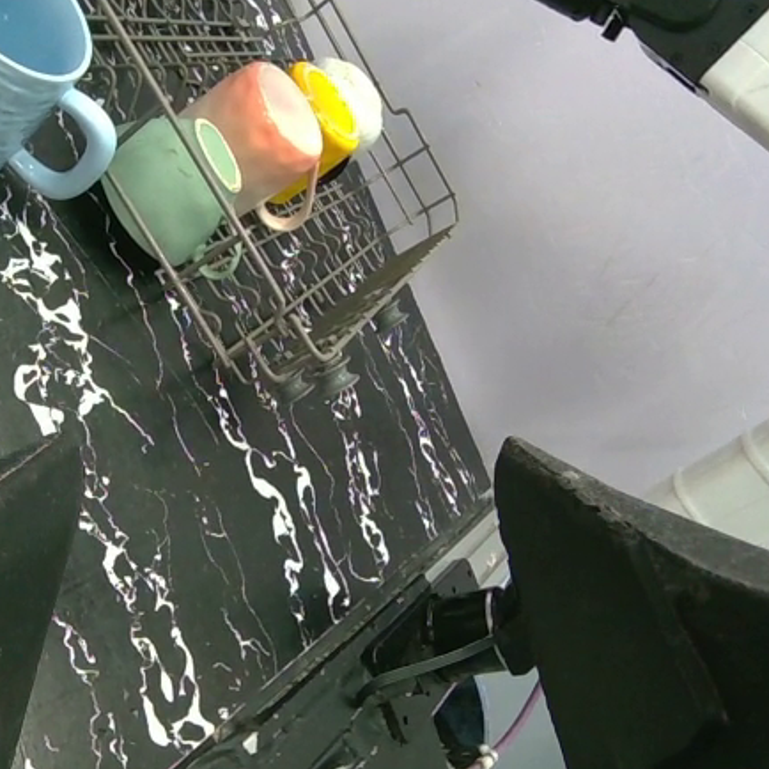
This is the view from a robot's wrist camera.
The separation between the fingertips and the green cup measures 11.7 inches.
